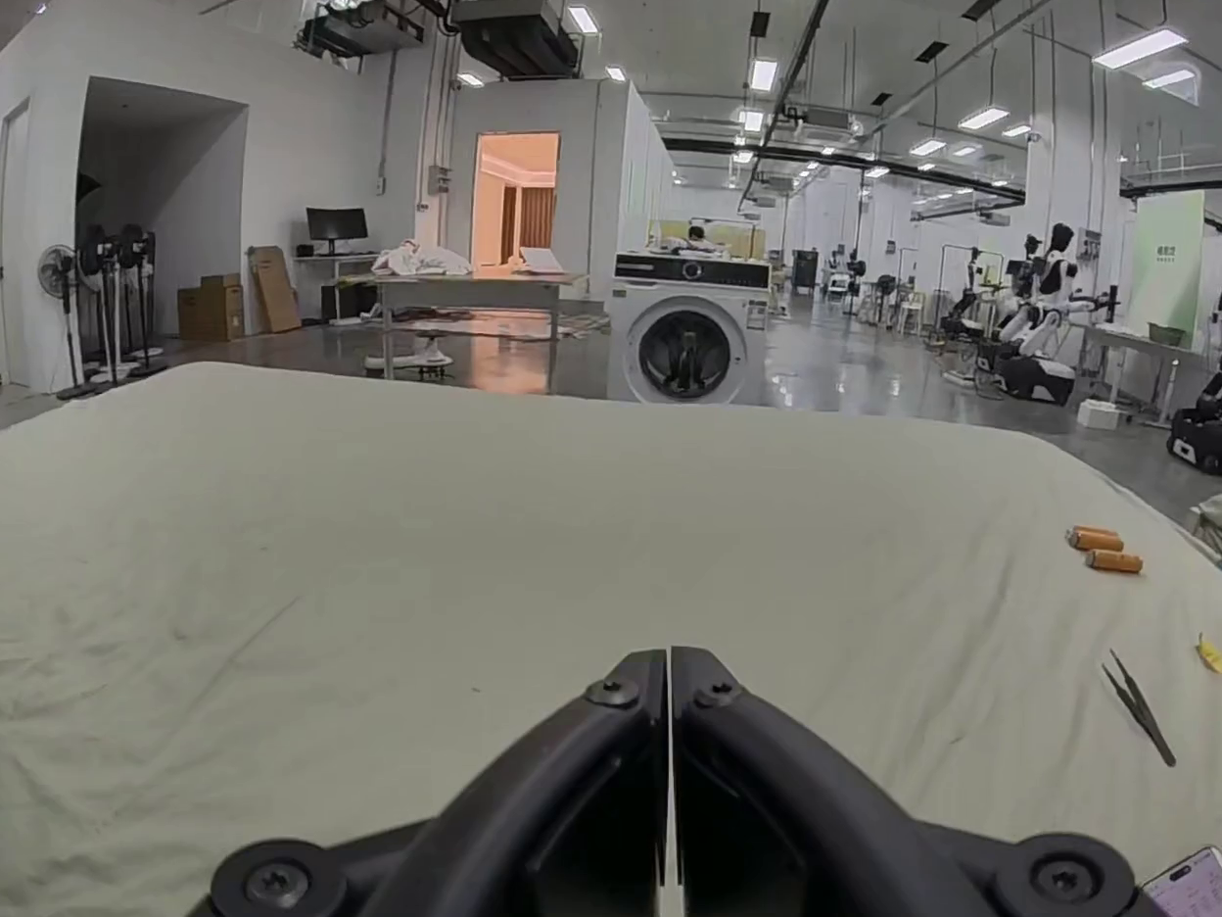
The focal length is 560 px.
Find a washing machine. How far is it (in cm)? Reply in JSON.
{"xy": [684, 314], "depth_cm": 210.7}
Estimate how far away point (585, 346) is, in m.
5.02
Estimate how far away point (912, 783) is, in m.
0.26
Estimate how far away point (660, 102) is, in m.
8.29
